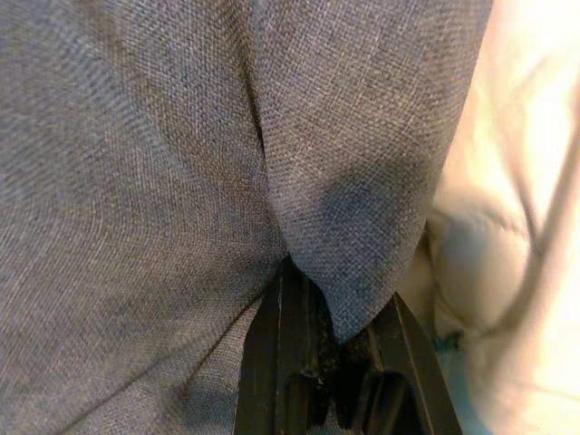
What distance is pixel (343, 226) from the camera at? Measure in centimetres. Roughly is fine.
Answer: 7 centimetres
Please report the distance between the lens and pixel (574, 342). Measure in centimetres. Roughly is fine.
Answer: 9 centimetres
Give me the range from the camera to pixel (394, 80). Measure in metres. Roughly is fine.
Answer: 0.06 metres
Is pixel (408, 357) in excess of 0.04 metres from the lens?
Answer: yep
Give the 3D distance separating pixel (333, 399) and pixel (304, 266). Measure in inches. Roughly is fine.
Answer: 1 inch
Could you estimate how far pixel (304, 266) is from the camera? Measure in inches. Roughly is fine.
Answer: 3 inches
